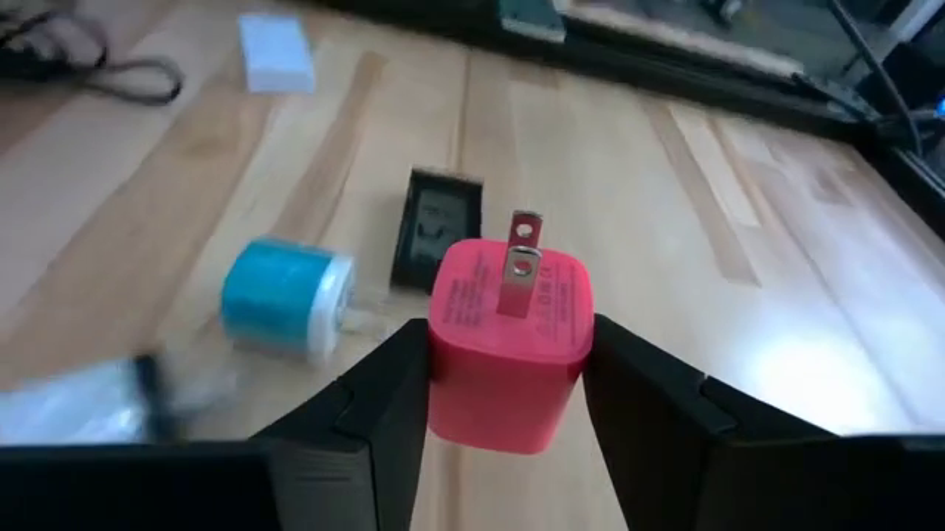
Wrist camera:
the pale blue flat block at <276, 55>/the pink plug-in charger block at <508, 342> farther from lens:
pale blue flat block
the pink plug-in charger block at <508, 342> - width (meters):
0.030
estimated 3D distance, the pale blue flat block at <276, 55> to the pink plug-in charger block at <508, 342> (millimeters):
240
